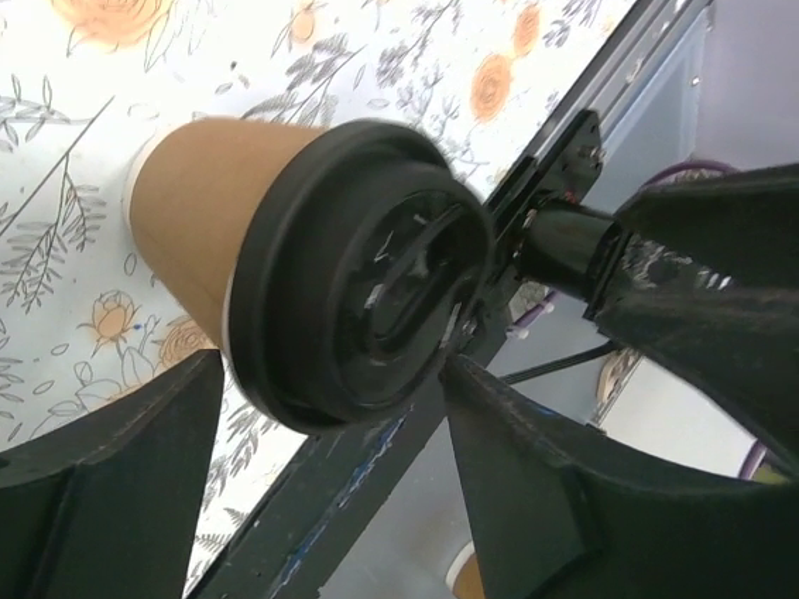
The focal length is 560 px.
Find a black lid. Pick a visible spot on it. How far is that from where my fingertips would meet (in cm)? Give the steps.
Where the fingertips would meet: at (331, 364), depth ≈ 14.9 cm
Black lid: at (362, 270), depth ≈ 12.7 cm
Ahead = object depth − fingertip depth = 12.7 − 14.9 = -2.2 cm
Right of the fingertips ≈ 0.7 cm
Down from the fingertips ≈ -2.4 cm
Distance = √(ahead² + right² + down²) = √((-2.2)² + 0.7² + (-2.4)²) = 3.3 cm
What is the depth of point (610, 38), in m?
0.393
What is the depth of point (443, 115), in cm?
29.7
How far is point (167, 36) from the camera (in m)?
0.184
